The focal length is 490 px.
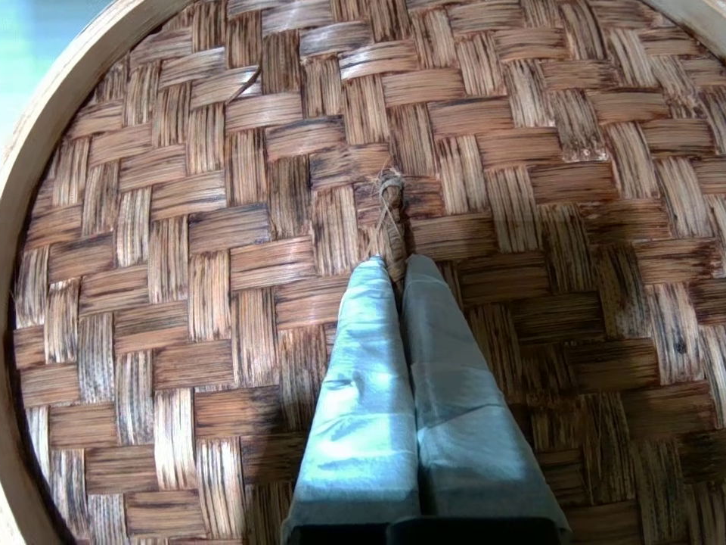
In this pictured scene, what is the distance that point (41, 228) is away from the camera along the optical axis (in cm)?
16.9

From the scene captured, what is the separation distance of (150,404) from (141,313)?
0.100 ft

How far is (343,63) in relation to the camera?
0.174m

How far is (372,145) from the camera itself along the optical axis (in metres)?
0.169

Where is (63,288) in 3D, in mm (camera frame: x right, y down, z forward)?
(-103, 6, 165)

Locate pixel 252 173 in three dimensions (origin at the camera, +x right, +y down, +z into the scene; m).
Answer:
(-0.038, -0.034, 0.170)

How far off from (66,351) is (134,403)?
0.030 metres

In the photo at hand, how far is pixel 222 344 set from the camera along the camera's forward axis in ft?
0.529

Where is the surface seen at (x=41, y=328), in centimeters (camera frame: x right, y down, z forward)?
(-10.9, 1.9, 16.3)

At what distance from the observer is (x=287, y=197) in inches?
6.61

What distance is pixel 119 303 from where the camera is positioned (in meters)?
0.165

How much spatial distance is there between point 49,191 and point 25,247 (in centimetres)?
2.1

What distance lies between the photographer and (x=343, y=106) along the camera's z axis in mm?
173

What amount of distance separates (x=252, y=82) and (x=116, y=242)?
0.241ft

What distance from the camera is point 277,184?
16.9cm

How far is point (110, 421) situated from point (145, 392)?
0.55 inches

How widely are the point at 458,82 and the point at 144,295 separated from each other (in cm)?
13.0

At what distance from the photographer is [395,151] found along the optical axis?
0.552ft
